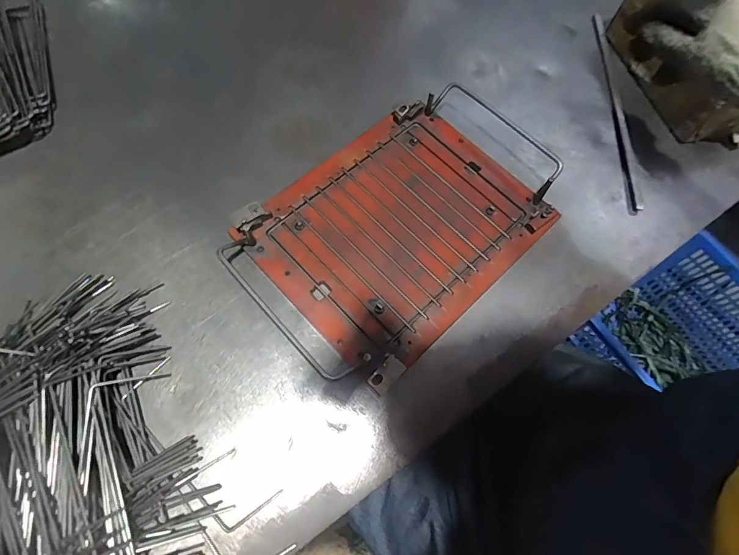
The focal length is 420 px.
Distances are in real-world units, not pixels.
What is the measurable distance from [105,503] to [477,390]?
0.347m

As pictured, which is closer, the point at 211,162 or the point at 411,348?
the point at 411,348

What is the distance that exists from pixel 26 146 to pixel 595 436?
744 mm

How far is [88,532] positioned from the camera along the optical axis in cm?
33.1

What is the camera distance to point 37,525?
0.334 m

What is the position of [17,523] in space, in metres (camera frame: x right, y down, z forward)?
(-0.285, 0.199, 0.336)

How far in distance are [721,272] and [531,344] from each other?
88.0 centimetres

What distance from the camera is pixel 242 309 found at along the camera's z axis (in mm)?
443

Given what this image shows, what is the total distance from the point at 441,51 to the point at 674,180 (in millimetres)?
367

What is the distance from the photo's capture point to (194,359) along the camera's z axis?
0.419 metres

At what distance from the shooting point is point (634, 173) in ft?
1.748

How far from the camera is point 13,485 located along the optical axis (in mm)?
347

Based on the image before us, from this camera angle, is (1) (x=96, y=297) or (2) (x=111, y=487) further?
(1) (x=96, y=297)

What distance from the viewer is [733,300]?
102.5 cm

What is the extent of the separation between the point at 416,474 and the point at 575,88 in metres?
0.561

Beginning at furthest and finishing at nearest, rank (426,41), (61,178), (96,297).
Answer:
(426,41)
(61,178)
(96,297)

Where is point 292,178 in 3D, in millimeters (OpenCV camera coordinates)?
(-92, -119, 499)

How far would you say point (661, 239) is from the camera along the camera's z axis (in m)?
0.512

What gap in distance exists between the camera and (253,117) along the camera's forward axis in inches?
21.56

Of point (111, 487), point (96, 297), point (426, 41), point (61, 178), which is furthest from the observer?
point (426, 41)

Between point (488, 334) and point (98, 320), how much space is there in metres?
0.400

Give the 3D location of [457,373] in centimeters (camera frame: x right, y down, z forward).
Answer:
(9.0, 9.8, 42.8)

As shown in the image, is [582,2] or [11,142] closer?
[11,142]
